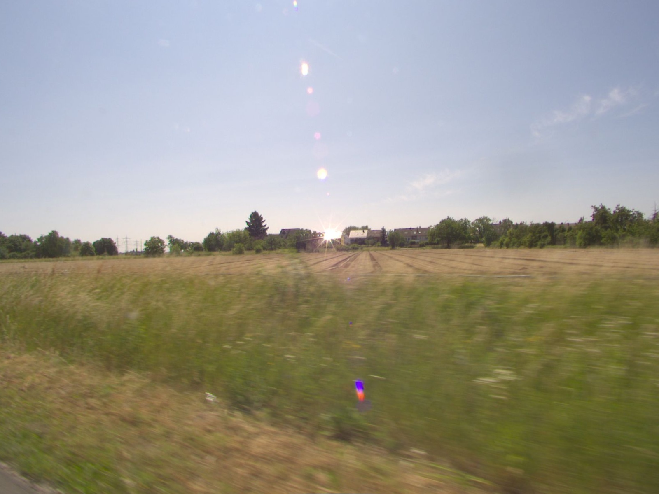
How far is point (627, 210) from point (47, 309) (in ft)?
244

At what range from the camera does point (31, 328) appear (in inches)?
283

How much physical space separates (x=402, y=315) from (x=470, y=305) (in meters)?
0.97

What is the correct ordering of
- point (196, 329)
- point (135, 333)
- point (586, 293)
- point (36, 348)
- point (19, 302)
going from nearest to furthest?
point (586, 293)
point (135, 333)
point (196, 329)
point (36, 348)
point (19, 302)

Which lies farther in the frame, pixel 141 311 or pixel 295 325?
pixel 141 311

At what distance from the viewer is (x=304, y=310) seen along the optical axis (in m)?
6.23

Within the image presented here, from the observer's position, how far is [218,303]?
21.9 feet

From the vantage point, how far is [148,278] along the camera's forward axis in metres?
9.05

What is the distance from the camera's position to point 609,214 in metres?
62.3

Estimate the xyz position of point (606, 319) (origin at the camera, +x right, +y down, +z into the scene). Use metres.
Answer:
(3.12, 0.79, 4.49)

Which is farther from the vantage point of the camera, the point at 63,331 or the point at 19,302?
the point at 19,302

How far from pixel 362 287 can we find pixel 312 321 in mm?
1027

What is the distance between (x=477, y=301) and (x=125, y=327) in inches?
189

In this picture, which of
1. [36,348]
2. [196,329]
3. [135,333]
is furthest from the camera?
[36,348]

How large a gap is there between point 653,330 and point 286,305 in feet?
15.1

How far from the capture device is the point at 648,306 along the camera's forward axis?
4730 millimetres

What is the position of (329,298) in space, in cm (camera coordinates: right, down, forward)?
(0, 82, 669)

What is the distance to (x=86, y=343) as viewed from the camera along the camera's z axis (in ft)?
21.4

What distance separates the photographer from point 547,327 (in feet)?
15.4

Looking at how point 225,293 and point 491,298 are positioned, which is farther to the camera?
point 225,293

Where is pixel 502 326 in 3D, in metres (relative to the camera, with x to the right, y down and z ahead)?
(2.16, 0.95, 5.00)

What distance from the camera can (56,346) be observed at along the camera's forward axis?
21.7 feet

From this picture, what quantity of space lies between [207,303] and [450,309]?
3.93 meters
